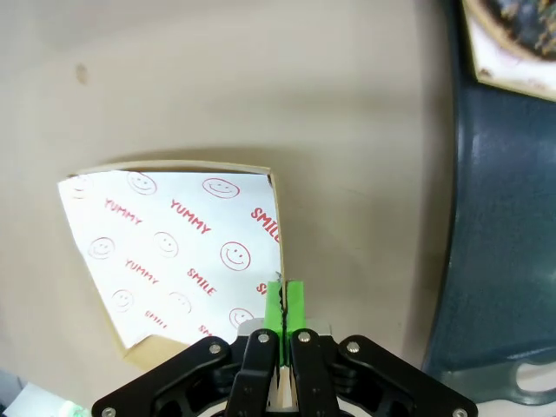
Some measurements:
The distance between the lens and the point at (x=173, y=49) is 6 in.
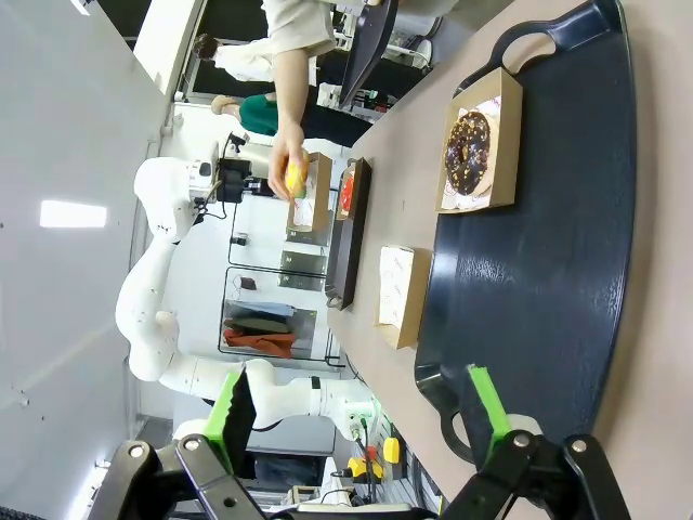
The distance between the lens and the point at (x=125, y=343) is 135 in.
